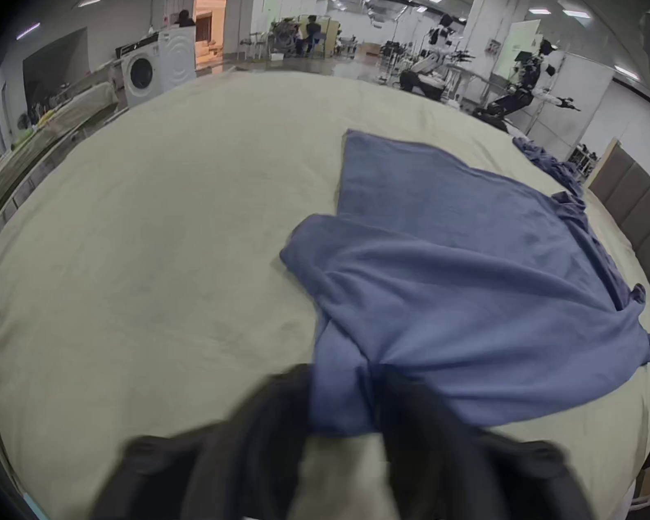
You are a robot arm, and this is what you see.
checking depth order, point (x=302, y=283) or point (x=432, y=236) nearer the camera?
I'd say point (x=302, y=283).

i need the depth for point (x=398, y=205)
The camera is 200 mm from point (x=398, y=205).

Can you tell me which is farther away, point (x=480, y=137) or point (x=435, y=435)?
Point (x=480, y=137) is the farther one.

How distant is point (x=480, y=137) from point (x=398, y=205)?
Around 509 mm.

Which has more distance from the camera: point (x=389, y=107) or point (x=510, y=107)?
Point (x=510, y=107).

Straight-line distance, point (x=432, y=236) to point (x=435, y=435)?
Around 154 mm.

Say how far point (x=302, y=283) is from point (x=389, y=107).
Looks like 508 mm.

